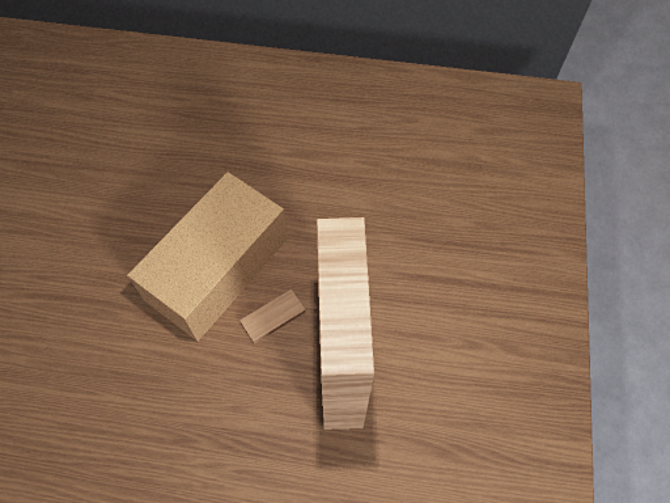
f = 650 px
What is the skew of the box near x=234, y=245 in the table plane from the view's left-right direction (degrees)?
~53 deg.
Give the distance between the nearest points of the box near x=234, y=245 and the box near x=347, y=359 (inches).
~4 inches.
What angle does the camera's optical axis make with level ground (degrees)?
~64 deg.
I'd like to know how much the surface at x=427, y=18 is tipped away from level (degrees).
~90 deg.
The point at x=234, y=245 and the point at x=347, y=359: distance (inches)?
~10 inches.
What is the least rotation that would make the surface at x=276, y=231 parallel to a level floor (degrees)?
~90 deg.
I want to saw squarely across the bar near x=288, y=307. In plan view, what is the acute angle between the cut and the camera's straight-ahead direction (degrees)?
~34 deg.
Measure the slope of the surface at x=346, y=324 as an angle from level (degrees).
~0 deg.
